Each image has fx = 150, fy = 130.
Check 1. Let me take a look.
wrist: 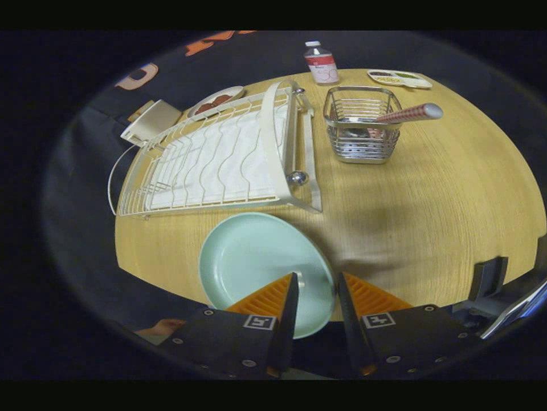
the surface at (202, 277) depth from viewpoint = 7 in
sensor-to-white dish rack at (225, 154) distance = 11 in
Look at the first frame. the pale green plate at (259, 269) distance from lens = 7 in
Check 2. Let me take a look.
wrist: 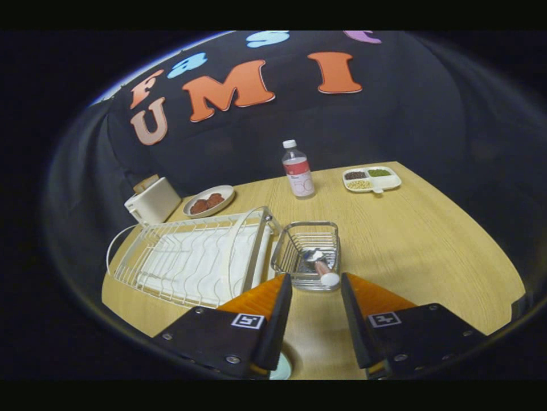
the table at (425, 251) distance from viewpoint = 7 in
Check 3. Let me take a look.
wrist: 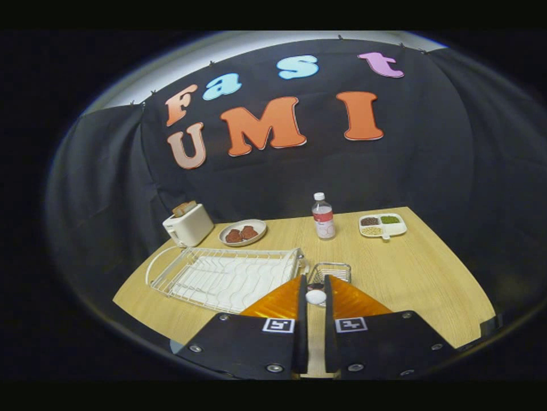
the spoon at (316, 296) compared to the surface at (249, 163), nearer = The spoon at (316, 296)
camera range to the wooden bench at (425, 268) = 9 in
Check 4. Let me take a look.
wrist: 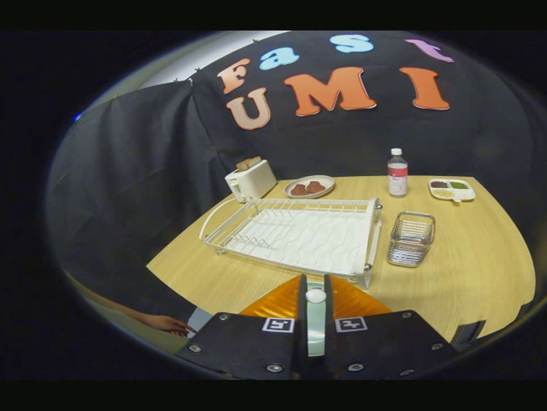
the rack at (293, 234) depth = 17 in
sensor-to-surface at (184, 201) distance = 35 in
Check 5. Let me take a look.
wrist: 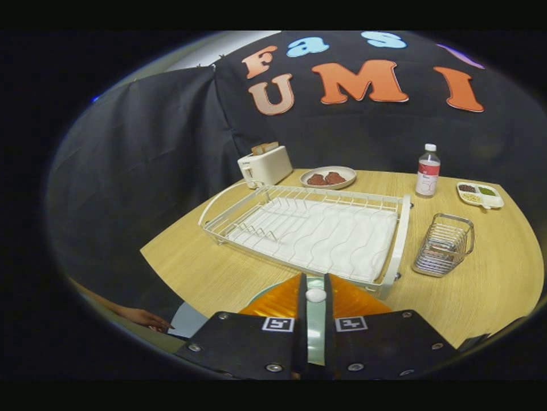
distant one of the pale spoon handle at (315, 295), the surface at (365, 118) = The surface at (365, 118)
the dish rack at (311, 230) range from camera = 14 in
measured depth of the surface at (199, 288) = 12 in
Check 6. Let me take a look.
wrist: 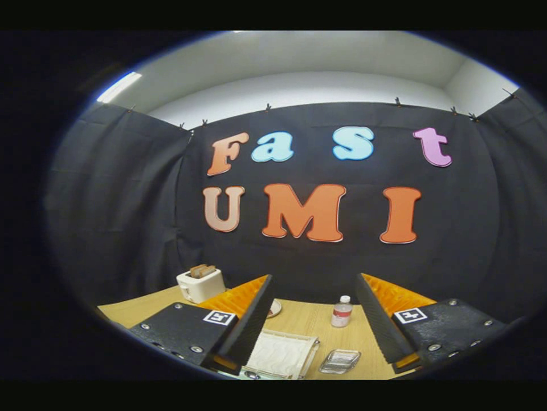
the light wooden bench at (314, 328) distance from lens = 17 in
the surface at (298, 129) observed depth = 25 in
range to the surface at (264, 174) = 27 in
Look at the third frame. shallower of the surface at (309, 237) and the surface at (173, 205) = The surface at (309, 237)
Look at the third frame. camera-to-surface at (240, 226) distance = 28 in
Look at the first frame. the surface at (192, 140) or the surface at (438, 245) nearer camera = The surface at (438, 245)
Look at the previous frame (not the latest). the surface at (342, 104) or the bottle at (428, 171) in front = The bottle at (428, 171)
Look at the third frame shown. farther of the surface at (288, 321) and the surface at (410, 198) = The surface at (410, 198)
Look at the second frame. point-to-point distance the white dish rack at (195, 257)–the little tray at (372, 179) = 21 in
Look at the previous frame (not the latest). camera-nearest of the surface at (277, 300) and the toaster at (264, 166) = The surface at (277, 300)
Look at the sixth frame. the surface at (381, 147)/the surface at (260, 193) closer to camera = The surface at (381, 147)
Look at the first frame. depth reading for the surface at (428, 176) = 5 in
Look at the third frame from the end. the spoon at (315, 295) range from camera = 4 in
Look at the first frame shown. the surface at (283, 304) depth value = 4 in
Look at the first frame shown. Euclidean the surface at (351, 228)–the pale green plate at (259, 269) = 5 in
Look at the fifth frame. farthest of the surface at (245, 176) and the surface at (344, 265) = The surface at (245, 176)
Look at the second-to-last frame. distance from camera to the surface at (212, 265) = 15 in
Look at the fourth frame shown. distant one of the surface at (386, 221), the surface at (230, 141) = The surface at (230, 141)
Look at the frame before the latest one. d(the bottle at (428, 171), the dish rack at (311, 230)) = 14 in
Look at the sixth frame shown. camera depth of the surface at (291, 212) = 25 in
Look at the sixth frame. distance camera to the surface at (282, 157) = 26 in
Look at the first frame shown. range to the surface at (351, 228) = 6 in
